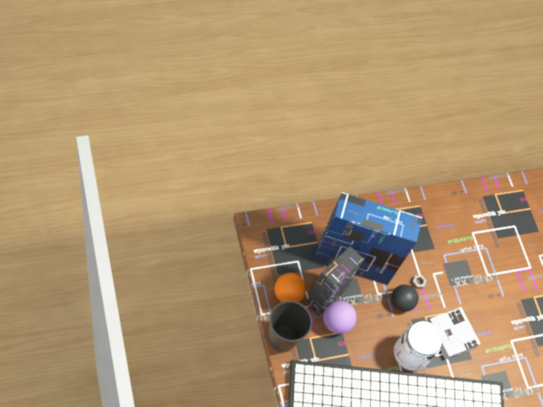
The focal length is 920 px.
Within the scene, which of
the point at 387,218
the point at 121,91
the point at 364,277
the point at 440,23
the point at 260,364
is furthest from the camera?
the point at 440,23

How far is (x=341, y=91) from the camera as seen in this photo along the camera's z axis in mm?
3292

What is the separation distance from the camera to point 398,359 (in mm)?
1838

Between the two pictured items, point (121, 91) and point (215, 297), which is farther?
point (121, 91)

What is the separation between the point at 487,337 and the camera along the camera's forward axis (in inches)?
75.04

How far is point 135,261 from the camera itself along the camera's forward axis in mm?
2878

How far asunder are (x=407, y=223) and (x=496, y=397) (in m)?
0.405

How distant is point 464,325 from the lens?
1.881 meters

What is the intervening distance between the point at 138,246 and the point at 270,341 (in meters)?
1.175

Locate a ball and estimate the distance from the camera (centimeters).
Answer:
(339, 317), 181.0 centimeters

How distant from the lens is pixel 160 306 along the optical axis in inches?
111.12

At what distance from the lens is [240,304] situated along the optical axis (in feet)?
9.392

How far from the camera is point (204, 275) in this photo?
113.77 inches

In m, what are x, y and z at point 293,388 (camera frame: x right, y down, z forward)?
(0.042, 0.360, 1.781)

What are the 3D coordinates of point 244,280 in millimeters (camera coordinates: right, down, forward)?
(-85, 243, 2903)

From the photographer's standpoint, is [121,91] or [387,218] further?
[121,91]

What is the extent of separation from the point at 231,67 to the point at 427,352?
1.751 m

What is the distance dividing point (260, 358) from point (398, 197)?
958 mm
